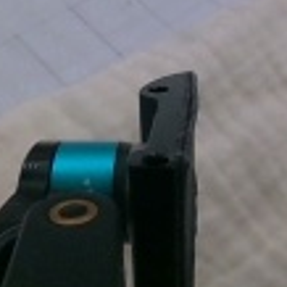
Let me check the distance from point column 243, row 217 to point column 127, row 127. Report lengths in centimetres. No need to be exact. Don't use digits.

Four centimetres

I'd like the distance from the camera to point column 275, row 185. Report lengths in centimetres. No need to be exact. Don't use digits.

Fifteen centimetres

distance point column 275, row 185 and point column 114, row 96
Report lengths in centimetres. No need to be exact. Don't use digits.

Five centimetres

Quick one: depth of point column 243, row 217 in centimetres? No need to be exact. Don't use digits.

Fifteen centimetres

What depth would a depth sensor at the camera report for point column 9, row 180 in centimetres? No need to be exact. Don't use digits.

Thirteen centimetres

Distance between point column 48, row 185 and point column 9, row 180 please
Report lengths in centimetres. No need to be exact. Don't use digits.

Five centimetres

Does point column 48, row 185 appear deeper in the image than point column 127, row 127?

No

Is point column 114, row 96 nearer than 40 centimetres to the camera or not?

Yes

